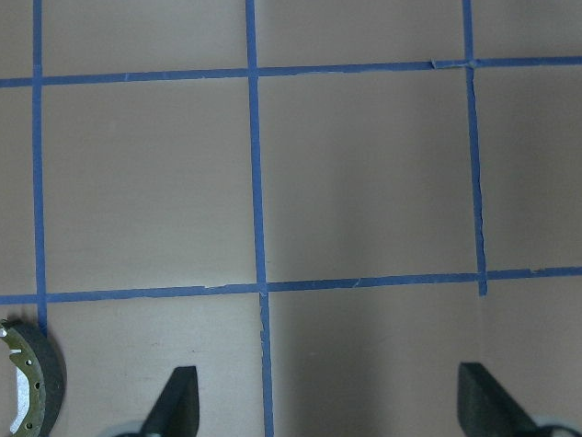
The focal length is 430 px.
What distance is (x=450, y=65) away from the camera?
19.02 inches

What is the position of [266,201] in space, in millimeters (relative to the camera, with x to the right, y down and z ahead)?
(-28, -18, 473)

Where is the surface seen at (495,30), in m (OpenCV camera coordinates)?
(0.233, -0.214, 0.486)

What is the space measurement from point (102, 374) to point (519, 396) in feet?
1.493

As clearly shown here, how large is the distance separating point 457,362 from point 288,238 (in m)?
0.229

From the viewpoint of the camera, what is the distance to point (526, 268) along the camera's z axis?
1.549 ft

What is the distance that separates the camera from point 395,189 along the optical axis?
475 millimetres

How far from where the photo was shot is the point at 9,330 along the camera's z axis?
44.0cm

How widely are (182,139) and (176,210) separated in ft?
0.260

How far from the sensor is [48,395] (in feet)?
1.429

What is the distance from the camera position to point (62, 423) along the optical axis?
1.502 feet

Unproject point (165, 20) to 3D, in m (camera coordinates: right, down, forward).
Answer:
(-0.142, -0.223, 0.482)

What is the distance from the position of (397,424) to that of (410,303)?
5.19 inches

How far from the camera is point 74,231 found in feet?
1.539

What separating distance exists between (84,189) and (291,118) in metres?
0.242

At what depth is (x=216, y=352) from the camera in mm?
464

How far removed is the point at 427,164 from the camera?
1.565 feet

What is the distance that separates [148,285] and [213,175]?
0.141 m
